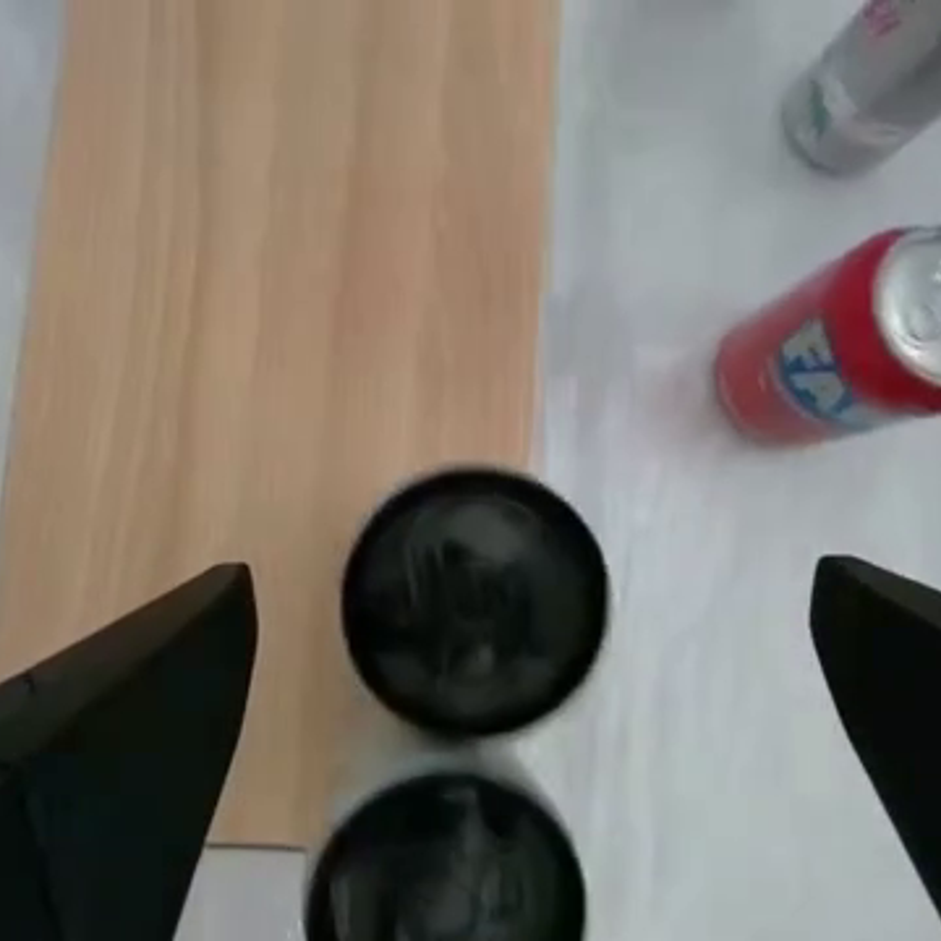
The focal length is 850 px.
Query: How broad is the black lid at 474,573 in centimetres? A rough figure will do. Write numbers in words.
Result: Five centimetres
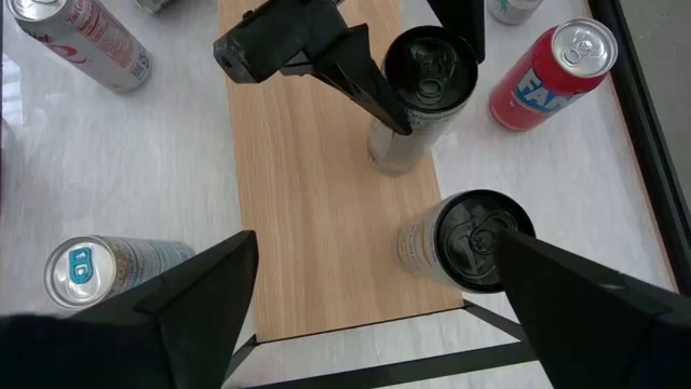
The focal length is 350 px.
Query: How broad is the tall can at 565,65 in centimetres? A rough figure will do. Write numbers in words.
Result: Six centimetres
